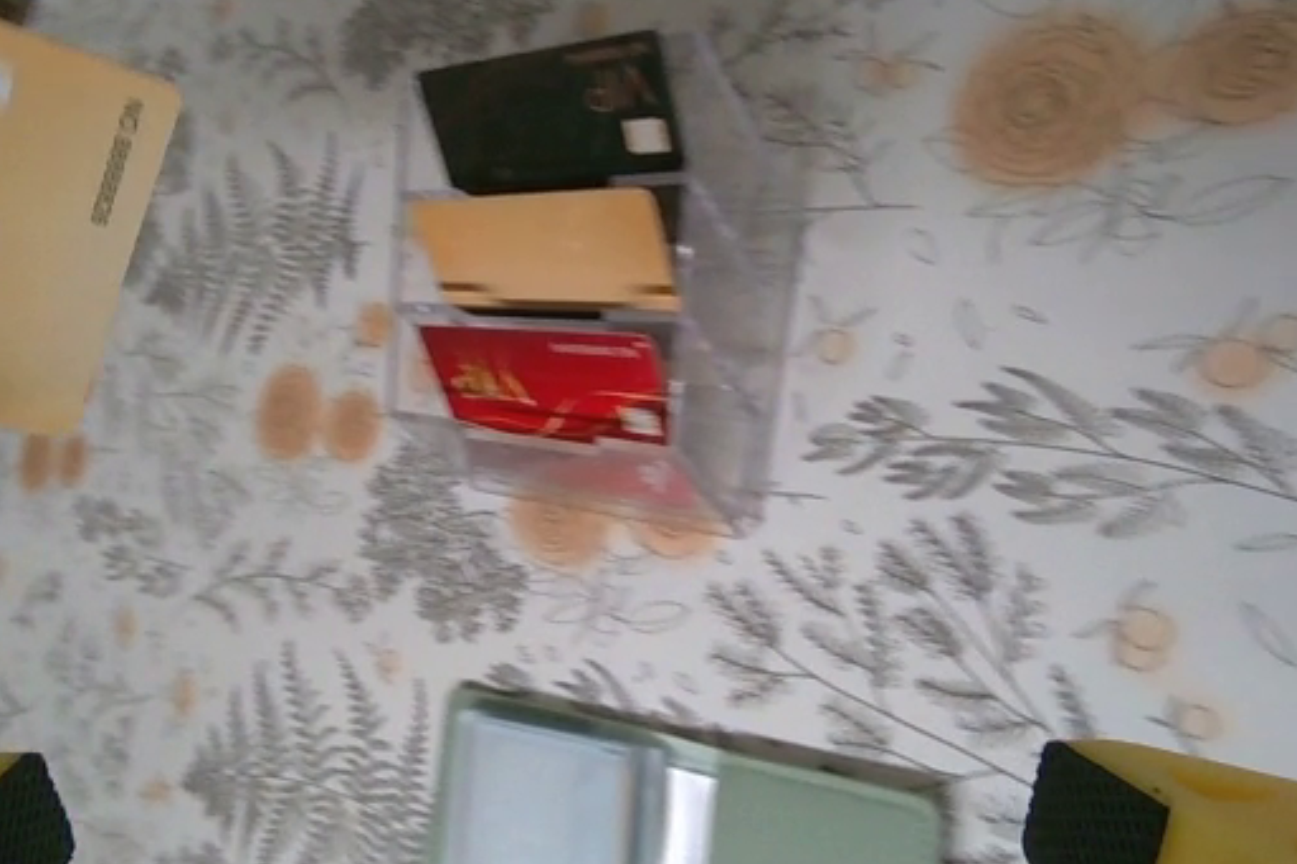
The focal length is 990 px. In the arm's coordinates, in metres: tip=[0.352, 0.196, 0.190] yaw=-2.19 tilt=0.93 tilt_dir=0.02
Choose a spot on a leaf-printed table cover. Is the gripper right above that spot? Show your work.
Leaf-printed table cover: at (1032, 51)
Where the gripper would land: (1013, 719)
Offset right in the picture ~ 0.027 m
Offset up in the picture ~ 0.160 m
Picture right, in the arm's axes = (cos(yaw), sin(yaw)) = (cos(-2.19), sin(-2.19)) = (-0.580, -0.814)
Picture up, in the arm's axes = (-sin(yaw), cos(yaw)) = (0.814, -0.580)
Move = offset right * picture right + offset up * picture up = 0.027 * (-0.580, -0.814) + 0.160 * (0.814, -0.580) = (0.115, -0.115) m
New position = tip + move = (0.352, 0.196) + (0.115, -0.115) = (0.467, 0.081) m
Length of the move = sqrt(0.115**2 + (-0.115)**2) = 0.163 m
Lined up (within 0.02 m)? 0.163 >= 0.02, so no
